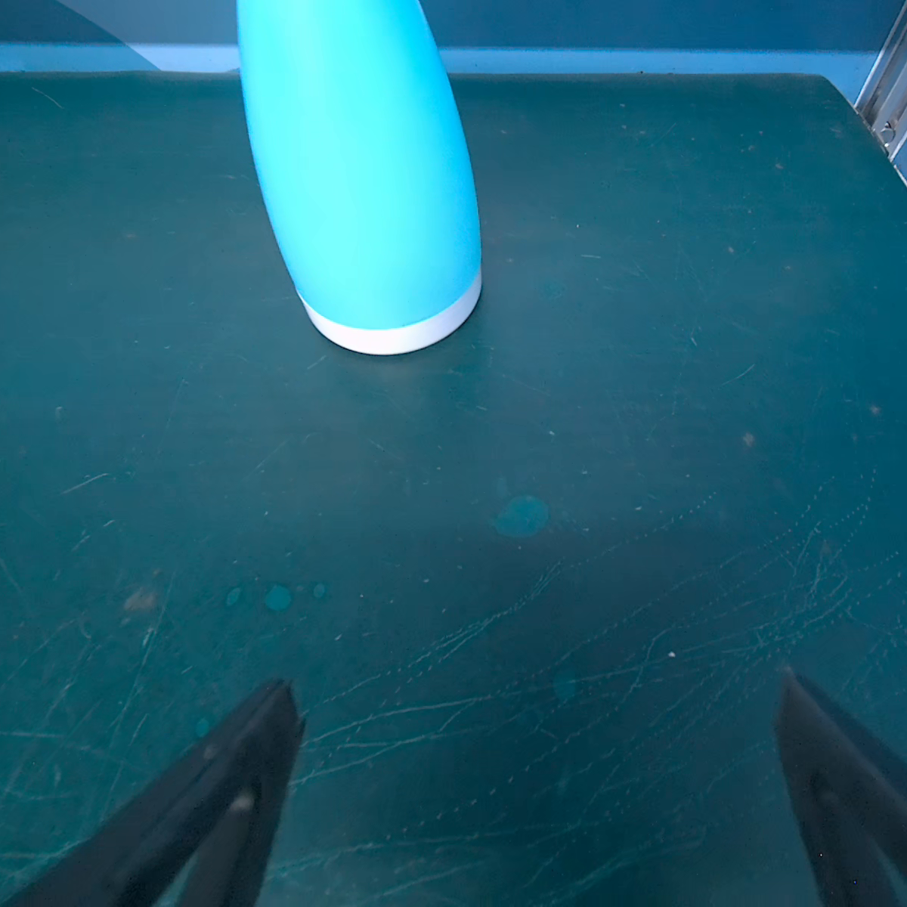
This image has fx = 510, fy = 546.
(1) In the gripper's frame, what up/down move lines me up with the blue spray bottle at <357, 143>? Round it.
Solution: Up: 9 cm.
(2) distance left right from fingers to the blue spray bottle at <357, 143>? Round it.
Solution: Left: 6 cm.
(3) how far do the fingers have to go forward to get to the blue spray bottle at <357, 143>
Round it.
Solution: Around 12 cm.
